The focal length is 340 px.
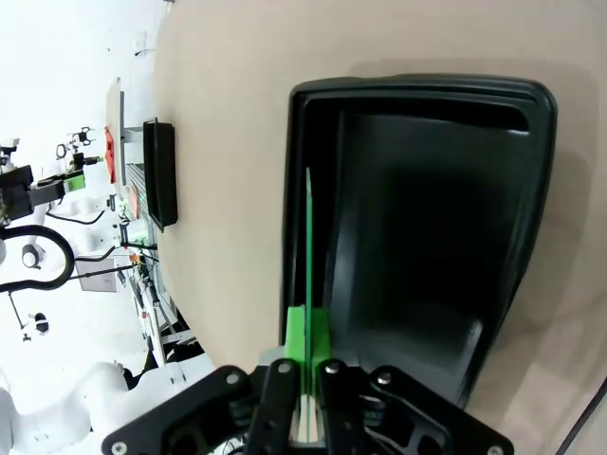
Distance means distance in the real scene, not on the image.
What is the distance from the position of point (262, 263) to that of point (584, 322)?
25.6 centimetres

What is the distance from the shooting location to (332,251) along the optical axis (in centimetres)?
21.5

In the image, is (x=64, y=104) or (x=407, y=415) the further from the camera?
(x=64, y=104)

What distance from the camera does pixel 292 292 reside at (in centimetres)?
21.3

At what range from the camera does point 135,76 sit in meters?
2.601

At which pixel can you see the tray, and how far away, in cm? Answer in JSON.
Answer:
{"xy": [531, 190], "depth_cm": 8.7}

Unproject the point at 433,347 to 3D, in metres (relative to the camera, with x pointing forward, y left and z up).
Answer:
(0.160, -0.068, -0.057)

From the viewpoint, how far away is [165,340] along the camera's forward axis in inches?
74.50

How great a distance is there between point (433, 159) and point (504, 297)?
7.4cm

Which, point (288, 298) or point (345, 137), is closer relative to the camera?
point (345, 137)

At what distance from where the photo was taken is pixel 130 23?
92.81 inches

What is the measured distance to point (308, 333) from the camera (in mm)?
126

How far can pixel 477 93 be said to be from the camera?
0.318ft

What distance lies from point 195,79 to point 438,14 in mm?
352

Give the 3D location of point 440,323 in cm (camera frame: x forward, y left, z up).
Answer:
(15.6, -6.9, -4.3)

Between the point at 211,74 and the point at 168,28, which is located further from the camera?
the point at 168,28

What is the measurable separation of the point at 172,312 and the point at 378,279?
84.20 inches

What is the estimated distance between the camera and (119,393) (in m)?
0.609
